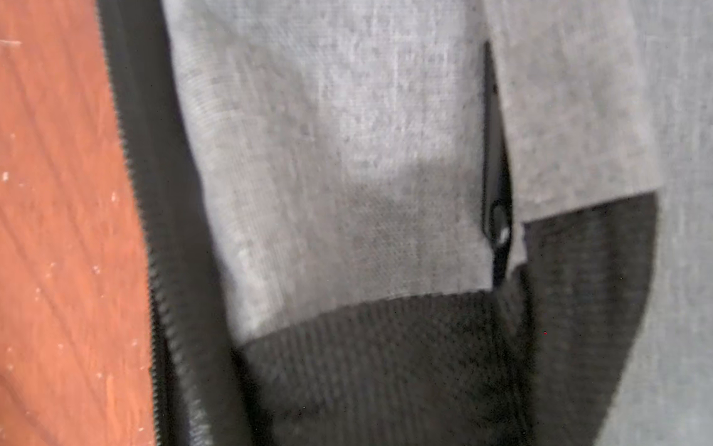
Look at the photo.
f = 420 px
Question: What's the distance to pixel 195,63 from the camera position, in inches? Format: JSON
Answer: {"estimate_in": 3.7}

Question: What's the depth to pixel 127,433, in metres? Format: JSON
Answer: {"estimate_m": 0.132}

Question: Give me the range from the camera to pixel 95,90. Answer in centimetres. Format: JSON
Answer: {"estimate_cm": 14.6}

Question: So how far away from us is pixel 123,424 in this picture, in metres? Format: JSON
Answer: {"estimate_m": 0.132}

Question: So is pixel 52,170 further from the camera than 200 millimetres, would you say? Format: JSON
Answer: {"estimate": false}

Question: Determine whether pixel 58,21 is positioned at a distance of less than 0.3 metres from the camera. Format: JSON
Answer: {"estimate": true}

